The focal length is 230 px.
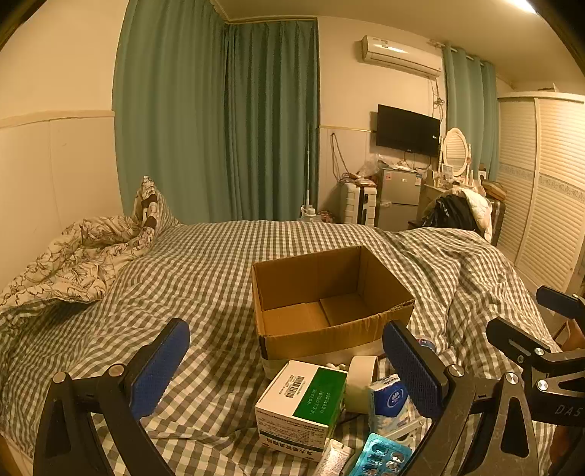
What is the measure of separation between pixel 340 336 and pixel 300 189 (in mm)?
2232

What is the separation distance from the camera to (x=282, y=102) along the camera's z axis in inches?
81.50

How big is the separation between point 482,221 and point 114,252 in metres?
1.78

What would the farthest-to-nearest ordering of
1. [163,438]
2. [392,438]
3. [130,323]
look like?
1. [130,323]
2. [392,438]
3. [163,438]

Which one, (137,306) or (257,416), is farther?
(137,306)

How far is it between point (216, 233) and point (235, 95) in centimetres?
195.1

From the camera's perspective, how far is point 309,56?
6.198 feet

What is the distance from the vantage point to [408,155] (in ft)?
6.98

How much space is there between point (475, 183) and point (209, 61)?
2.99 meters

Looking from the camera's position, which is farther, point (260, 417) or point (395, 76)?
point (395, 76)

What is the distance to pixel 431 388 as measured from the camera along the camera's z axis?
5.9cm

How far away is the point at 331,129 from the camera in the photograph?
2142 mm

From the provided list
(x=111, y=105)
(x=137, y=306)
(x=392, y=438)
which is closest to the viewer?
(x=392, y=438)

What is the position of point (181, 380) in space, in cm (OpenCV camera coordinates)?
(-14.5, 18.4, 24.0)

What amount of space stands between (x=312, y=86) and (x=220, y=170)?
4.122ft

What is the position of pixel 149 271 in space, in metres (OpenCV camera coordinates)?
(-0.334, 0.075, 0.472)

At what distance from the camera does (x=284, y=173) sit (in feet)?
7.68

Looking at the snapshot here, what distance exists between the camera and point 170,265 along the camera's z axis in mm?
535

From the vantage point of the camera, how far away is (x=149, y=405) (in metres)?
0.06

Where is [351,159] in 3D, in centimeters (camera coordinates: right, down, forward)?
(59.2, -78.8, 221.6)

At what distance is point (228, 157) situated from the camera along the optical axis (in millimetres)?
2231

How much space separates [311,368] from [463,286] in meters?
0.47

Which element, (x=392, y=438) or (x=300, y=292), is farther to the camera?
(x=300, y=292)
